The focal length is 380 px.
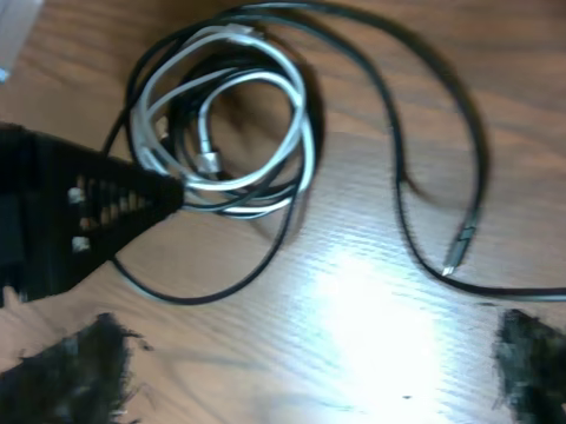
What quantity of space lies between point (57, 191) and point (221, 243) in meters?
0.14

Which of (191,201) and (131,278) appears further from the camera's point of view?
(131,278)

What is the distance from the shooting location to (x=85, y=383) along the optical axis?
0.08 meters

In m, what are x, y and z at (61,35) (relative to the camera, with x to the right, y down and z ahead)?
(-0.175, -0.140, 0.309)

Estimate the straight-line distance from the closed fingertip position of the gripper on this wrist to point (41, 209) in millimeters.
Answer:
117

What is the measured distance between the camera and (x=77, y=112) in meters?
0.32

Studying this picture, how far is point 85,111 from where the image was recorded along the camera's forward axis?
1.038ft

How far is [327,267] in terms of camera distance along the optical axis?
245mm

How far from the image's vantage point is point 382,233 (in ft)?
0.73

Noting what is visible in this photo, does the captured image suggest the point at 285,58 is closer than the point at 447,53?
No

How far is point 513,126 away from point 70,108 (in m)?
0.33

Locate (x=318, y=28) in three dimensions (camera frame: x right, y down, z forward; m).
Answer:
(0.021, -0.103, 0.214)

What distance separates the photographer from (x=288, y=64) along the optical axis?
213 millimetres

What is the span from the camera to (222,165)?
0.27 meters

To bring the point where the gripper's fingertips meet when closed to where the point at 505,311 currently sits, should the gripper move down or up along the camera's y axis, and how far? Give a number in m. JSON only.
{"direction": "down", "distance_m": 0.020}

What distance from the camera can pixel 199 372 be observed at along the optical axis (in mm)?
322

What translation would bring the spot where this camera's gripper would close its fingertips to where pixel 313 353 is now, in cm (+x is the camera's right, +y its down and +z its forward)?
(1.6, 6.4, 17.0)

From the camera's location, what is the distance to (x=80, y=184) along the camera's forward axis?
0.16 m

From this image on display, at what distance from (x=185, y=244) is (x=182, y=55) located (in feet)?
0.44

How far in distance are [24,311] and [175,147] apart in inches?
11.95

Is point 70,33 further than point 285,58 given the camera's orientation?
Yes

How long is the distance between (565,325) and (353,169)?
13.8 cm

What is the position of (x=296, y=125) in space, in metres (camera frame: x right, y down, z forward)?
(0.008, -0.048, 0.214)

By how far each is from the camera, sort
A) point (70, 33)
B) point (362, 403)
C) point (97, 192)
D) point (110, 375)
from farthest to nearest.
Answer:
point (70, 33) → point (362, 403) → point (97, 192) → point (110, 375)

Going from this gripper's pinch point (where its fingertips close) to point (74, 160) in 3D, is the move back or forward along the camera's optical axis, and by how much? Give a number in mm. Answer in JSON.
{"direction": "forward", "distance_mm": 61}

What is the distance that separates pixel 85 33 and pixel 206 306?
22.9 centimetres

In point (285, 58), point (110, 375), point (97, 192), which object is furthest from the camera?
point (285, 58)
